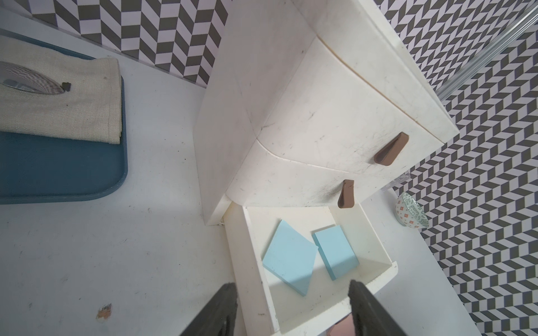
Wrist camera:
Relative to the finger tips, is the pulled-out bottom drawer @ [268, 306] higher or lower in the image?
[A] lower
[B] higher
[A]

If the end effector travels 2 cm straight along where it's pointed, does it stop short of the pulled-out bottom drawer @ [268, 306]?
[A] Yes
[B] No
[A]

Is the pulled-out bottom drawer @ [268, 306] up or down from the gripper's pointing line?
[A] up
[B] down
[B]

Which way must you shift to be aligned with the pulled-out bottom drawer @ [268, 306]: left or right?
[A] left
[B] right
[A]

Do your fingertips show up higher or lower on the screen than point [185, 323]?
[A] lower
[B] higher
[B]

